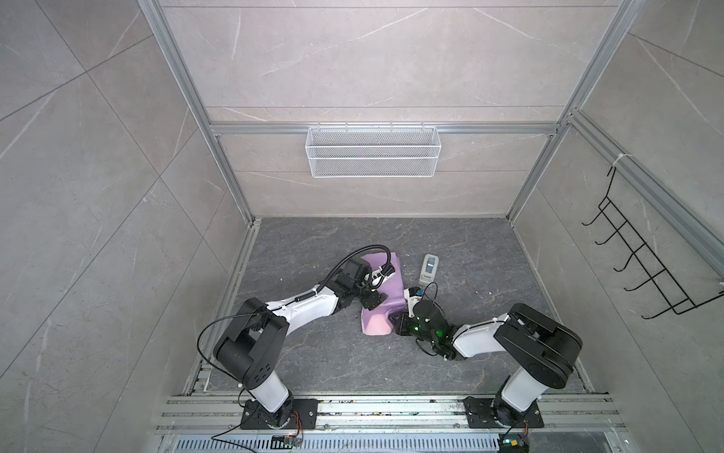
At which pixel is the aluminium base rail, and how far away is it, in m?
(345, 422), 0.741 m
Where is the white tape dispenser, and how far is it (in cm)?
(428, 270), 100.9 cm
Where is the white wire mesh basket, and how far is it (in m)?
(416, 154), 0.901 m
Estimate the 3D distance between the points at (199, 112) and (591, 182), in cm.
125.3
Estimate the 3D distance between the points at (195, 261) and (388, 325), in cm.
65.8
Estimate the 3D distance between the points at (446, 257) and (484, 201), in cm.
32.4
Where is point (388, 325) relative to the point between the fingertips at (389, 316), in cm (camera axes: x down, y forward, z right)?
2.9, -1.0, -0.6
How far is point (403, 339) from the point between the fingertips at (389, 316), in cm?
8.5
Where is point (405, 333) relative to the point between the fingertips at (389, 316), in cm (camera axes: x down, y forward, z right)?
2.5, -9.6, 3.8
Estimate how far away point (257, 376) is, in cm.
46.2
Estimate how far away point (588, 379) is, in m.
0.855
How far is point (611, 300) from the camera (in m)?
0.781
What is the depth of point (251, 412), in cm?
74.9
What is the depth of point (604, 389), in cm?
80.2
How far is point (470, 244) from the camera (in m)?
1.139
